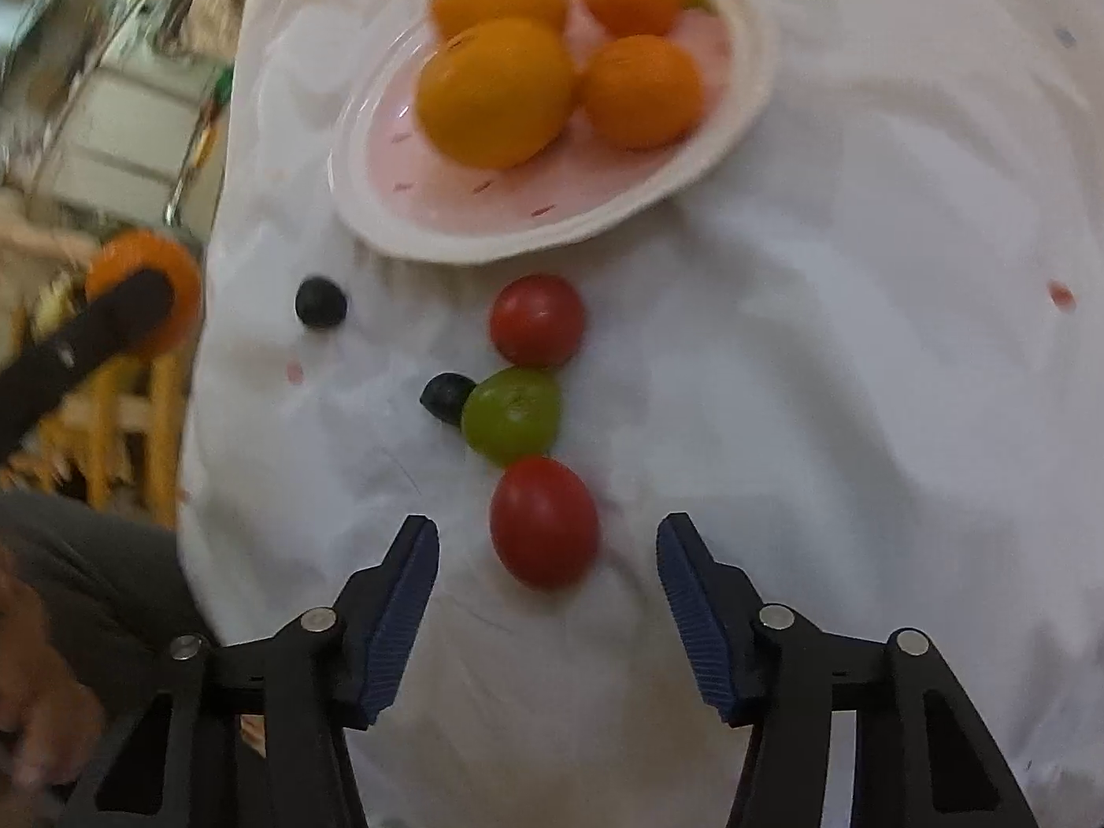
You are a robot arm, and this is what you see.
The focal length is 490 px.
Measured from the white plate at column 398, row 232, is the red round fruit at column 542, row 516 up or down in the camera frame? down
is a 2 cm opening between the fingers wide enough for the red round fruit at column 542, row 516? no
